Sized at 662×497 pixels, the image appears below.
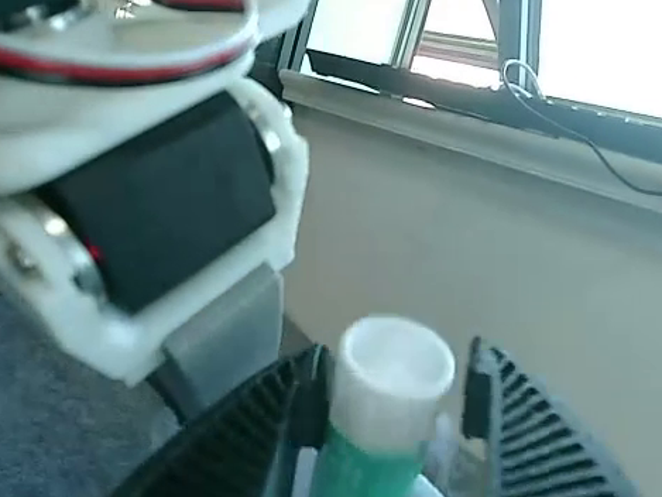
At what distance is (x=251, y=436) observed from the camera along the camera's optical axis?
0.100 m

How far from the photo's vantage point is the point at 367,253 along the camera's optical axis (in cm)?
61.2

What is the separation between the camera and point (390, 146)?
1.929 ft

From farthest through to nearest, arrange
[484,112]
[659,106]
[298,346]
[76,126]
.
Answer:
[298,346] > [659,106] > [484,112] > [76,126]

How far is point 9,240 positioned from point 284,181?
42mm

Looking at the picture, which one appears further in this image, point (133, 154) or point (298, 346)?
point (298, 346)

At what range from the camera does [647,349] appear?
16.63 inches

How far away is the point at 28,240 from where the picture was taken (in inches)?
3.47

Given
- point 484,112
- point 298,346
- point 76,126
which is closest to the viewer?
point 76,126

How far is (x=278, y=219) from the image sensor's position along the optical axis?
0.116 meters

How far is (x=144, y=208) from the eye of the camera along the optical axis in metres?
0.095

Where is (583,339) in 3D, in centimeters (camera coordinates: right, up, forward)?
(18.5, -6.7, 45.5)

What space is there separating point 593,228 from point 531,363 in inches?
4.57

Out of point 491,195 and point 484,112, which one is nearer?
point 484,112

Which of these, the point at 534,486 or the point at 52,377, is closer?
the point at 534,486

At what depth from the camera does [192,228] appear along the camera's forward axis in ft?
0.338

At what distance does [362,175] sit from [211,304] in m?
0.508

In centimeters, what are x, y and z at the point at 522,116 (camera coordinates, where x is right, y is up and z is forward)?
(13.0, 9.0, 42.2)

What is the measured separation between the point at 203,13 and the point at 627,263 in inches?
15.67

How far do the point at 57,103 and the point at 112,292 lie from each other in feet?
0.096

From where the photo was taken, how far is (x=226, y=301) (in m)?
0.117

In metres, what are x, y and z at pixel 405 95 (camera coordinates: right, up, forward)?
(0.059, 0.121, 0.499)

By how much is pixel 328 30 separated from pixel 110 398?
1.393 feet
